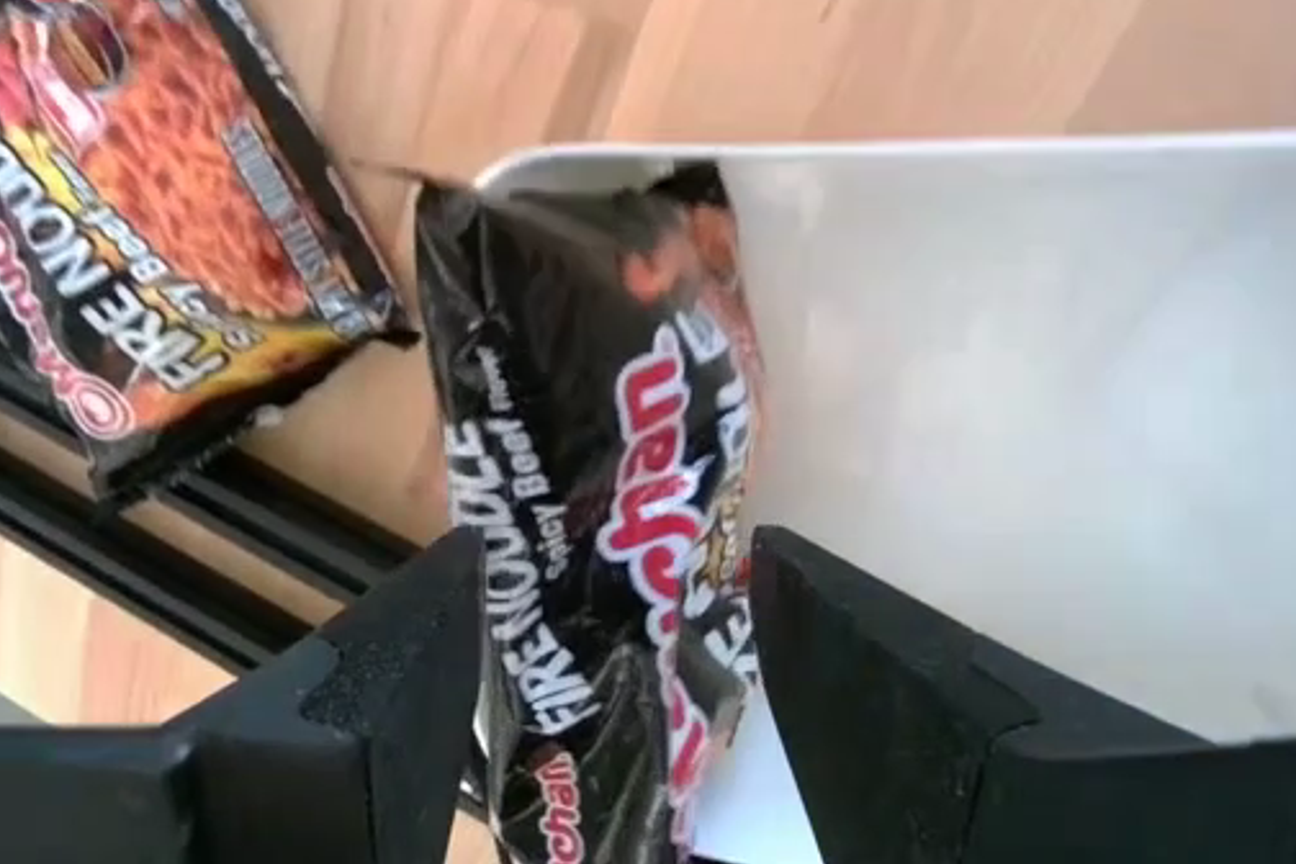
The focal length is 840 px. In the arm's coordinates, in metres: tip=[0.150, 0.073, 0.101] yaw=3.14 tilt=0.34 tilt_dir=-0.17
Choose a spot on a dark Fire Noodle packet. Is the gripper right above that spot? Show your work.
Dark Fire Noodle packet: pixel (592, 507)
Spot straight below the gripper: (637, 518)
Error right in the image ≈ -0.006 m
Error up in the image ≈ 0.002 m
Image right, in the arm's axes = (cos(yaw), sin(yaw)) = (cos(3.14), sin(3.14)) = (-1.000, 0.002)
Image up, in the arm's axes = (-sin(yaw), cos(yaw)) = (-0.002, -1.000)
Move = error right × image right + error up × image up = -0.006 × (-1.000, 0.002) + 0.002 × (-0.002, -1.000) = (0.006, -0.002) m
Goal = tip + move = (0.150, 0.073) + (0.006, -0.002) = (0.156, 0.071) m
Length of the move = √(0.006² + (-0.002)²) = 0.006 m
Lined up (within 0.02 m)? 0.006 < 0.02, so yes
